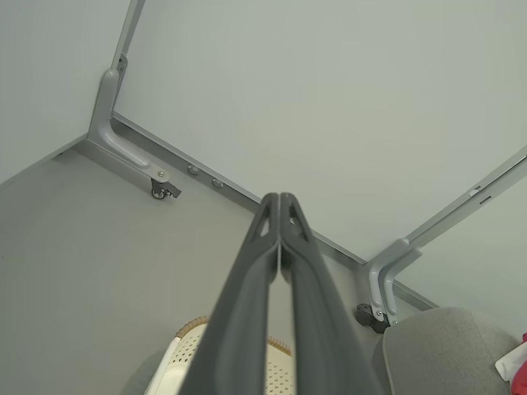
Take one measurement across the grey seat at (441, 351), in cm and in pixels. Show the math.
Real span ≈ 27.4 cm
Opposite edges: (374, 351), (508, 351)
Apparent span = 508 - 374 = 134 px
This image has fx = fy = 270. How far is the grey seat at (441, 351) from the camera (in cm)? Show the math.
Distance from the camera = focal length × real span / apparent span = 270 × 27.4 / 134 = 55.2 cm
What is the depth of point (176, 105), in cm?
71.1
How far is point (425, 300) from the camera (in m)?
1.04
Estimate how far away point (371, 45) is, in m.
0.59
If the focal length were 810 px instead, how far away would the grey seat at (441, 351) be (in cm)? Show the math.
Distance from the camera = focal length × real span / apparent span = 810 × 27.4 / 134 = 165.6 cm
